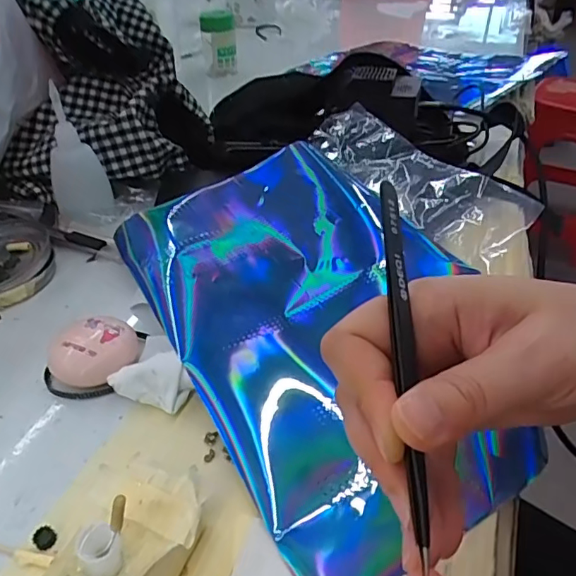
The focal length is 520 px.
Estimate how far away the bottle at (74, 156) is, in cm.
40.8
